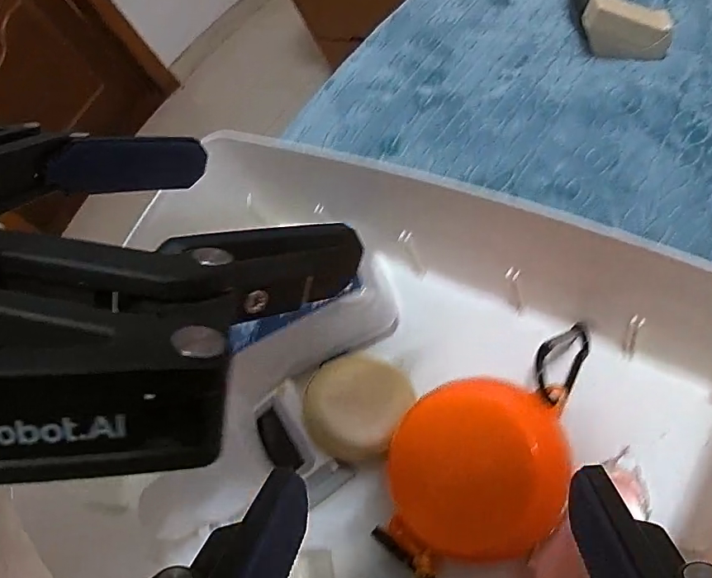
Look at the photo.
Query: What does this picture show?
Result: Black robot grippers are over a white bin holding several small items, including a round case with a clip, beside a table with a patterned cover.
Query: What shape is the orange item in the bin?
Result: Round, like a disc
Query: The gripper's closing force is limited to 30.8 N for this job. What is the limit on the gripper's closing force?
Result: 30.8 N
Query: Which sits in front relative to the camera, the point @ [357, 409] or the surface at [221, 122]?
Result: The closer one is the point @ [357, 409].
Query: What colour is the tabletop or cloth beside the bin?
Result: It is blue.
